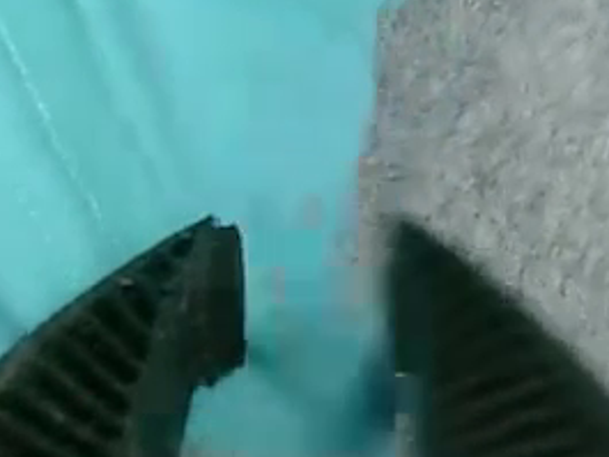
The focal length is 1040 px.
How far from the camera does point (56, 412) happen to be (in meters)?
0.103

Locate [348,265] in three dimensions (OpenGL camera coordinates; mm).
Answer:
(9, -8, -217)

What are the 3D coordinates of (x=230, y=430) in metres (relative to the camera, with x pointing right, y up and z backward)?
(-0.015, -0.040, -0.213)

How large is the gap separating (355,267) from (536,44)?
0.069 metres

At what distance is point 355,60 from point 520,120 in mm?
58

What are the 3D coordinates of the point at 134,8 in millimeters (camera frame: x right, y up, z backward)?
(-29, 37, -173)

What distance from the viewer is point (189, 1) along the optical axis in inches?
7.00

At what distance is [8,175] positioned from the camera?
0.545 feet

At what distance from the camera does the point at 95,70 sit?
0.563 ft

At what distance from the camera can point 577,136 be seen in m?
0.254

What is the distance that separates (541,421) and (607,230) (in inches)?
6.99

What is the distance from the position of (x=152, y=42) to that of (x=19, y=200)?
3.5 cm

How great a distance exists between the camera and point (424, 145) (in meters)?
0.228

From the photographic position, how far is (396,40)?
0.217 meters

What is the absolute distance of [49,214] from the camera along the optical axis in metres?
0.171

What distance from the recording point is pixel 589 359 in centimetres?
27.9
